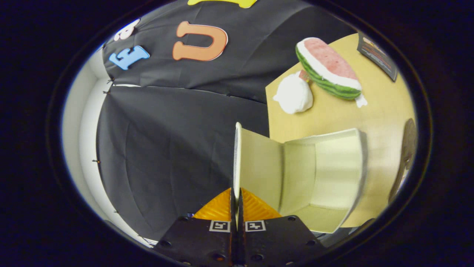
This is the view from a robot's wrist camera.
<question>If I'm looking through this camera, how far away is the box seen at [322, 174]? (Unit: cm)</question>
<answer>30.6 cm</answer>
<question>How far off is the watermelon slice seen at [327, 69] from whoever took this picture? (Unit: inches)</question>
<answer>7.8 in</answer>
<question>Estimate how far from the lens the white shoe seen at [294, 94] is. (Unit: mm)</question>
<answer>361 mm</answer>
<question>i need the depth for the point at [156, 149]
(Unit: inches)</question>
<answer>29.5 in</answer>
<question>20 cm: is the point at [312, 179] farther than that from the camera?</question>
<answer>yes</answer>
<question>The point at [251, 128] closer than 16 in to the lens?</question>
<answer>no</answer>
